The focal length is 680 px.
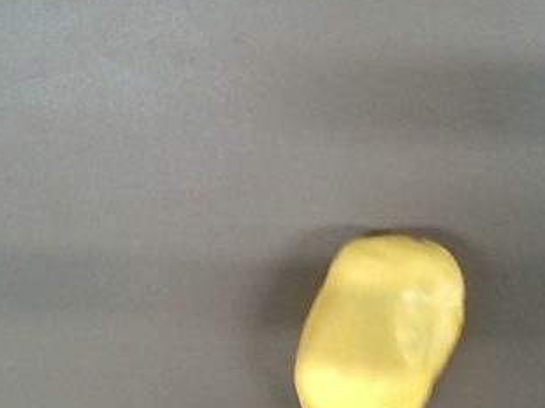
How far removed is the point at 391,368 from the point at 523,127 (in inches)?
4.54

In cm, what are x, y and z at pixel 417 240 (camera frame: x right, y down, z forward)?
(5.7, 1.4, 26.5)

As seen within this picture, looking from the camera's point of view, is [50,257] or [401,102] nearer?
[401,102]

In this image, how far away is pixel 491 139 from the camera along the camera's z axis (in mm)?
280

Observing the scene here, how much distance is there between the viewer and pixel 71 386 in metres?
0.314

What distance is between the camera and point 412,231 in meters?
0.289

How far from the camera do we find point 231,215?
0.295 meters

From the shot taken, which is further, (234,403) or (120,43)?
(234,403)

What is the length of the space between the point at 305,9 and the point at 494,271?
0.448 feet

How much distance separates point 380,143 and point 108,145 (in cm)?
11.6

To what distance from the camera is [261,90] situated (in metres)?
0.285

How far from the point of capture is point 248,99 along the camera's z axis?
286mm

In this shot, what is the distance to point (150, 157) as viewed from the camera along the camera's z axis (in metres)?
0.294

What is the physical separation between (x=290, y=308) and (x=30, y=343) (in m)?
0.120

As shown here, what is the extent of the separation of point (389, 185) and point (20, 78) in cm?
16.3

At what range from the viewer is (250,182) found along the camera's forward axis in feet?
0.957

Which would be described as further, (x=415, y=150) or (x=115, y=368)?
(x=115, y=368)

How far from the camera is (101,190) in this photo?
0.977ft

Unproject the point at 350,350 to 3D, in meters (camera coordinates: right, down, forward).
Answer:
(0.028, 0.053, 0.245)

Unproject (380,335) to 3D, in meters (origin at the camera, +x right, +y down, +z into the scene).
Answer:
(0.039, 0.047, 0.242)

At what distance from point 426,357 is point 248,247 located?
0.302ft
